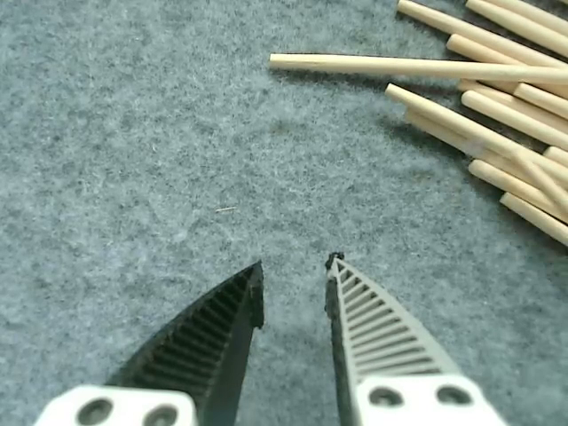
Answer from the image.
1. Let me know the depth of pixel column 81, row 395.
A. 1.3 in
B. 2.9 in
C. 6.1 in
B.
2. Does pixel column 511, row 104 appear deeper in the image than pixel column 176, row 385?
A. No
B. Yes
B.
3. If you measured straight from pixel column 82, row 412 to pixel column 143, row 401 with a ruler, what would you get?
0.4 in
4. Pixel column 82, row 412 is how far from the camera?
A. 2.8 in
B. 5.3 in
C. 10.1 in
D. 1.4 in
A.
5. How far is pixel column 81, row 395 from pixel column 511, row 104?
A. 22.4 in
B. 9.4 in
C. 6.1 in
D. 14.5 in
C.
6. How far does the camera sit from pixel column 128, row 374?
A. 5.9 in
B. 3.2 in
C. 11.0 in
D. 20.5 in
B.
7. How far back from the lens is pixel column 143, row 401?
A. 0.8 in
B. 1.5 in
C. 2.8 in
C.
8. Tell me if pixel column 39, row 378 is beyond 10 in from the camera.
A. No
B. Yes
A.
